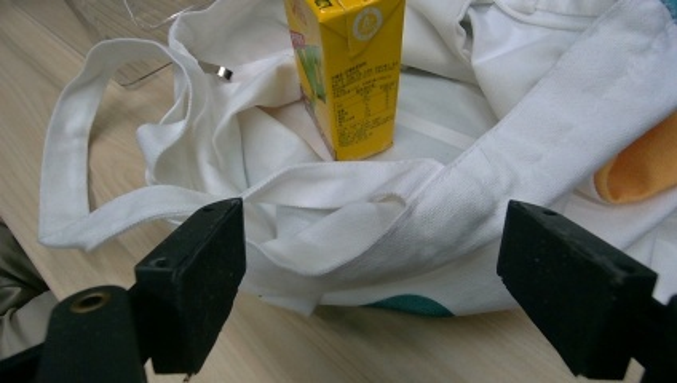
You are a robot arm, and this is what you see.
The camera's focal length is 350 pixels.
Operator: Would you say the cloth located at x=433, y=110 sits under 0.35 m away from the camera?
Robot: yep
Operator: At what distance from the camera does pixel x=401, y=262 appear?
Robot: roughly 0.12 m
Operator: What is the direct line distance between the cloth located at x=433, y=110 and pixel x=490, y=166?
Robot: roughly 0.13 m
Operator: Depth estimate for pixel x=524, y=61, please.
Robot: roughly 0.20 m
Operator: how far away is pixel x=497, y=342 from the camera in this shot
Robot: roughly 0.16 m
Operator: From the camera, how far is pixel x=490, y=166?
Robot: roughly 0.13 m
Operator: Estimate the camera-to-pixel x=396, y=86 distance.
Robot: roughly 0.19 m
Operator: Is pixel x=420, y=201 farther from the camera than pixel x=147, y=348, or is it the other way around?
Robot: pixel x=420, y=201
